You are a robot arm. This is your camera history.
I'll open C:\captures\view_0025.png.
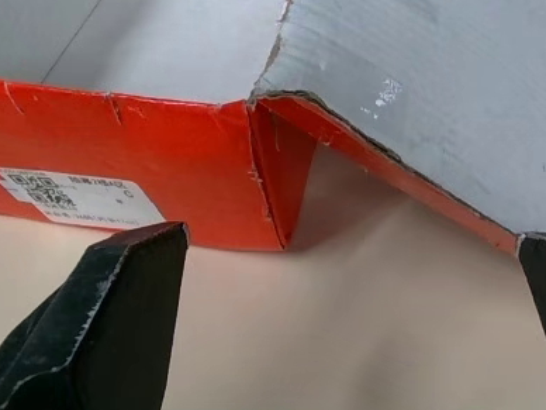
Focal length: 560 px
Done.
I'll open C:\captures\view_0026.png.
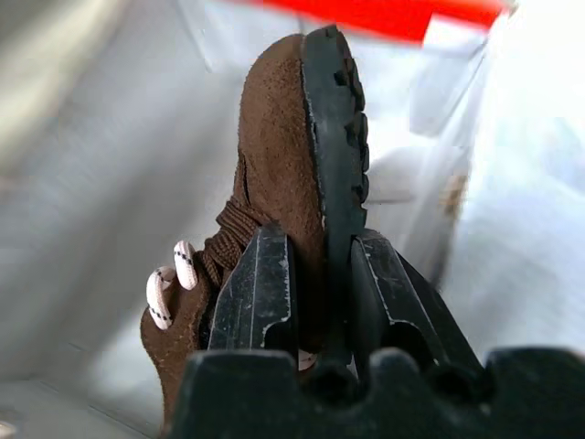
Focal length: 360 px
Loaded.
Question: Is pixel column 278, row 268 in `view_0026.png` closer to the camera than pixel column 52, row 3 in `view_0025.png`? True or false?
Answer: True

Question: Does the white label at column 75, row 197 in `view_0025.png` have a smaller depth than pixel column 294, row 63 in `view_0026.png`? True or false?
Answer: False

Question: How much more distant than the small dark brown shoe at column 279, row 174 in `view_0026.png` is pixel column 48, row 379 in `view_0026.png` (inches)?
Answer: Approximately 3.1 inches

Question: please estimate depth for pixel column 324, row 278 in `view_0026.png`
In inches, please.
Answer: Approximately 3.5 inches

